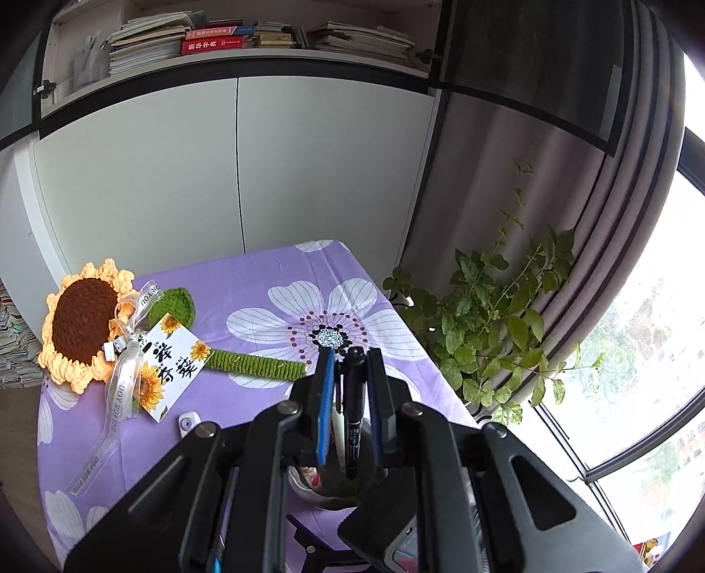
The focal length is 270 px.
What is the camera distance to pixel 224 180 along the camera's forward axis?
21.05 inches

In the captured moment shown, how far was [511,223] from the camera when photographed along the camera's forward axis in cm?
58.0

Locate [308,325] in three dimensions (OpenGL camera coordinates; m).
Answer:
(-0.062, -0.049, -0.360)

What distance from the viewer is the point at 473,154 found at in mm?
655

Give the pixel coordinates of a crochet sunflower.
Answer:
(84, 322)

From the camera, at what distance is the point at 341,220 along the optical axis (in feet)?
2.545

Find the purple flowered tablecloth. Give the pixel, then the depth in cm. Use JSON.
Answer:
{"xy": [273, 273], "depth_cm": 43.1}

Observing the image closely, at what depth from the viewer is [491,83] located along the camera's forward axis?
45.9 cm

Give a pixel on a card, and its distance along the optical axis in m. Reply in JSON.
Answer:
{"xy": [170, 366], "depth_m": 0.248}

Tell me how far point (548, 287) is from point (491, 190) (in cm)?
30.4

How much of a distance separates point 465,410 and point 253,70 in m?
0.715

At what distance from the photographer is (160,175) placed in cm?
44.1

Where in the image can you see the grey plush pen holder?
[335, 489]

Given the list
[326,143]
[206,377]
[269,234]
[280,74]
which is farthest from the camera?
[269,234]

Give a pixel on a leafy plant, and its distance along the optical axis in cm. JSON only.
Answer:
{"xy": [489, 326], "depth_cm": 58.1}

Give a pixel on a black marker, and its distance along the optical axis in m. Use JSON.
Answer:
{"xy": [355, 406], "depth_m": 0.119}

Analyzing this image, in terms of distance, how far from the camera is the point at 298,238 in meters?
0.747

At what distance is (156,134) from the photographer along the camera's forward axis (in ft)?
1.242

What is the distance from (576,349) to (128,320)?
0.883 m

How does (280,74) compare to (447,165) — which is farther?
(447,165)

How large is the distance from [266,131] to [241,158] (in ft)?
0.274

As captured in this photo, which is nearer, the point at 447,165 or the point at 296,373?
the point at 296,373

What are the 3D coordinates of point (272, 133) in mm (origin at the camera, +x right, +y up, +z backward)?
(-183, 346, -514)
